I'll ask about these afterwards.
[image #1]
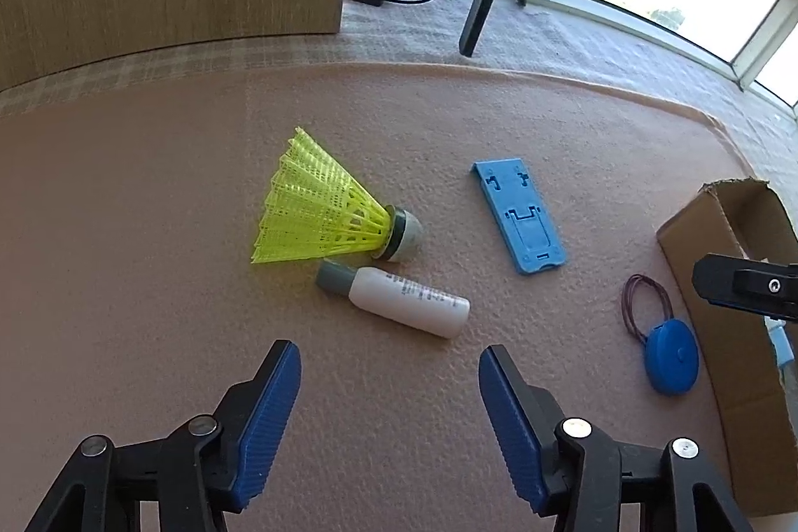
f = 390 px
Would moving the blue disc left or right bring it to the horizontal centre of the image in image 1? Left
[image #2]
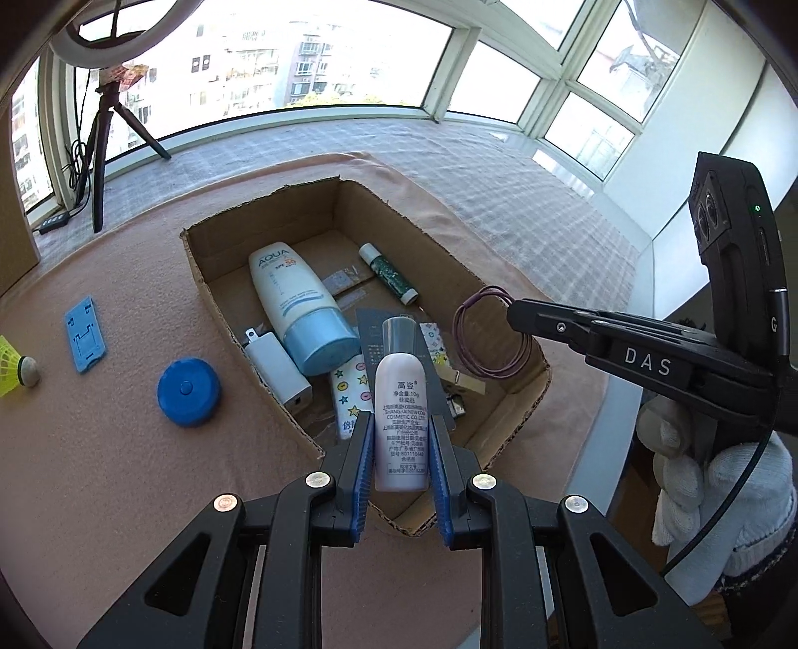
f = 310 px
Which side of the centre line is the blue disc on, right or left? Left
